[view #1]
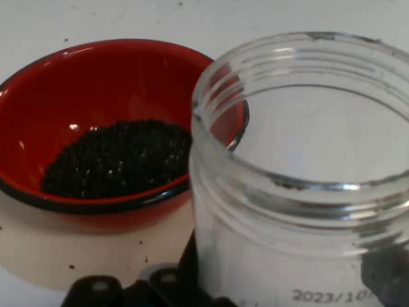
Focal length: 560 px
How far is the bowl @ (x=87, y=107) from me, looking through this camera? ~38.7 centimetres.
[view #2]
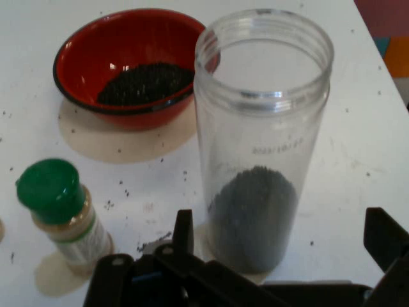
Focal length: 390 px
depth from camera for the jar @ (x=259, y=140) ~17.7 centimetres.
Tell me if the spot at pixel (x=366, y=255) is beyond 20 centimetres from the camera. Yes.
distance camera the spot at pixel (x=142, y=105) ~32.4 centimetres.
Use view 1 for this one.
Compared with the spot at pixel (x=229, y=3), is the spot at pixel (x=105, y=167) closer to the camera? Yes.
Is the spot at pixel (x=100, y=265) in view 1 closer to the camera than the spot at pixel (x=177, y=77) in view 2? Yes.
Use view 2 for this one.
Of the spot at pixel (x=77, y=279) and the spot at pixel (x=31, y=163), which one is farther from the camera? The spot at pixel (x=31, y=163).
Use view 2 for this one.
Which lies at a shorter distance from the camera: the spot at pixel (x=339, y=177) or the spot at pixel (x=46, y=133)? The spot at pixel (x=339, y=177).
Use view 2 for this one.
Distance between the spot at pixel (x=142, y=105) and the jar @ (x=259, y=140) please ~16.9 centimetres.
